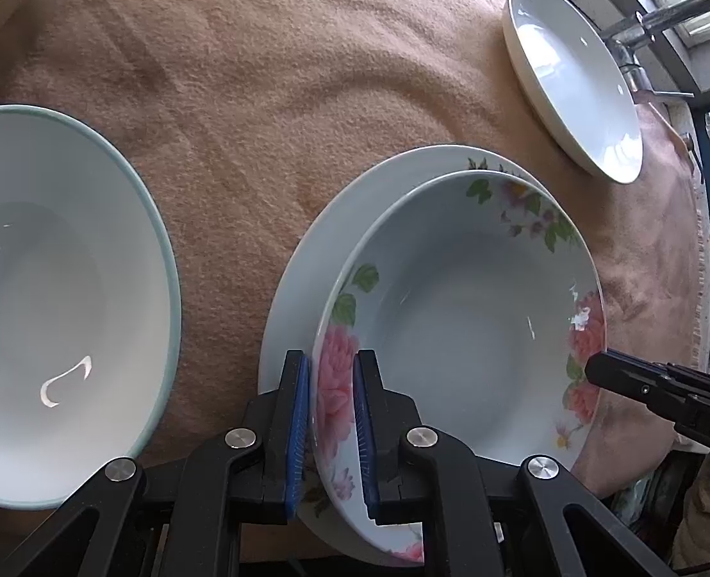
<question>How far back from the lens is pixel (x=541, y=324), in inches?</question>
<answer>It's about 8.1in away.</answer>
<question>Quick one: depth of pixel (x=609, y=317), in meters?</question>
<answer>About 0.268m from the camera.</answer>
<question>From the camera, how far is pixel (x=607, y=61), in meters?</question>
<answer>About 0.270m from the camera.</answer>
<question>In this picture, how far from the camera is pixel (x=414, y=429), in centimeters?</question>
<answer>8.3cm from the camera.</answer>
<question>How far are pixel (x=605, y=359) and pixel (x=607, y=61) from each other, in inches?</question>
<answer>Roughly 11.1in.</answer>
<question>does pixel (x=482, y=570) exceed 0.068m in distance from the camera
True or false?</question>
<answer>False</answer>
